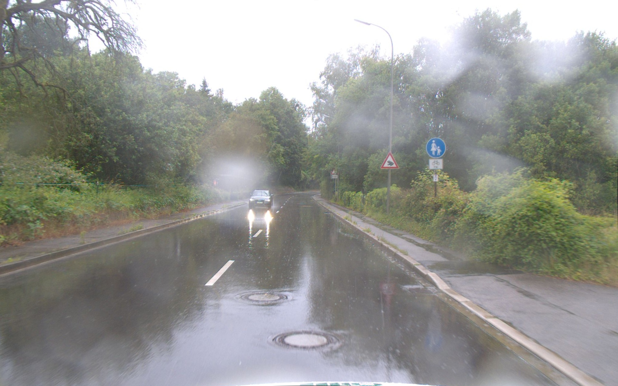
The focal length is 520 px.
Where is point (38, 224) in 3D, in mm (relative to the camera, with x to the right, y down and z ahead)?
(-7396, 878, 13967)

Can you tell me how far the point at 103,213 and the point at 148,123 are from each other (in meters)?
7.00

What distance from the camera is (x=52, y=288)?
14468mm

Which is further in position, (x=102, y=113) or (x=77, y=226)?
(x=102, y=113)

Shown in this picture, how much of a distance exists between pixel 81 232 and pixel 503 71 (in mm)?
28121

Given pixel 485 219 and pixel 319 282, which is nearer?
pixel 319 282

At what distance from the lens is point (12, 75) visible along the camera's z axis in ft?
61.0

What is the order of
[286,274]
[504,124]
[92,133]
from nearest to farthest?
[286,274] < [92,133] < [504,124]

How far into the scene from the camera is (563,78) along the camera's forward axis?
37.2 meters

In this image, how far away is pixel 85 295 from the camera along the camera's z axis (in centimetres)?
2264

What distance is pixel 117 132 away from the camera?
2440 cm

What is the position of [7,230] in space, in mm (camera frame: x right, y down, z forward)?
(-7318, 920, 12393)

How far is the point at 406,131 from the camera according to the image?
38.8m

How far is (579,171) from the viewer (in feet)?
98.9

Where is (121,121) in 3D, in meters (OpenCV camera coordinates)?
(-8.60, -2.92, 23.22)

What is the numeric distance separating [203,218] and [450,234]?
16993mm

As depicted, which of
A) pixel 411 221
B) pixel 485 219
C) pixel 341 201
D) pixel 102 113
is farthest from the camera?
pixel 341 201

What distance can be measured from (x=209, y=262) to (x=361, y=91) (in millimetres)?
20322

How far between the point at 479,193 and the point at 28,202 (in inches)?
447

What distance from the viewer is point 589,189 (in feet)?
92.9

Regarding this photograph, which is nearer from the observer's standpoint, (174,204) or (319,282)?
(319,282)

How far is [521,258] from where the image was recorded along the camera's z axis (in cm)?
978

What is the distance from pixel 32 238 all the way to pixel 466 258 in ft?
34.6
